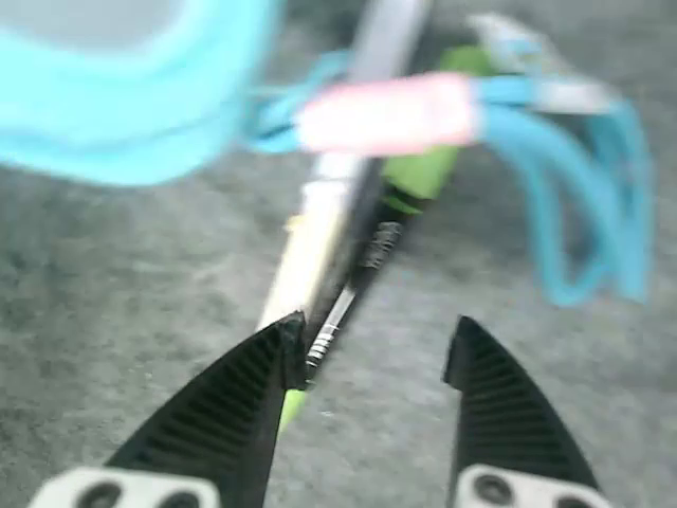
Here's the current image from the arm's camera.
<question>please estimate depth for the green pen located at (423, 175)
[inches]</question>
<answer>5.2 in</answer>
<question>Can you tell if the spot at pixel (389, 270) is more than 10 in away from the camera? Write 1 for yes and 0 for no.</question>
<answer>0</answer>
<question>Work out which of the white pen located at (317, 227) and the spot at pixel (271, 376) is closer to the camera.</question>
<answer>The spot at pixel (271, 376)</answer>
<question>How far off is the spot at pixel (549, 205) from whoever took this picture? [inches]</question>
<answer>5.5 in</answer>
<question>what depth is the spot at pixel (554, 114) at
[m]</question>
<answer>0.134 m</answer>
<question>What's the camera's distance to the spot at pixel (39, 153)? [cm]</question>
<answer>7.6 cm</answer>
